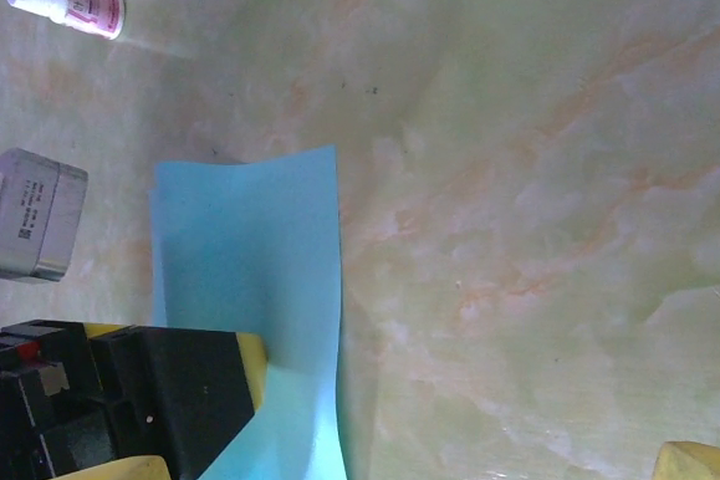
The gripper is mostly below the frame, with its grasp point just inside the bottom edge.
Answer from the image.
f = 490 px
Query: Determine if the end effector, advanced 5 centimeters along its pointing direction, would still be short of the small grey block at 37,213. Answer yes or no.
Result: yes
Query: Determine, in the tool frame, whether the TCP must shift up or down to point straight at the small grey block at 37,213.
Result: Up.
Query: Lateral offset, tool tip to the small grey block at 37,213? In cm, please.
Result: 12.8 centimeters to the left.
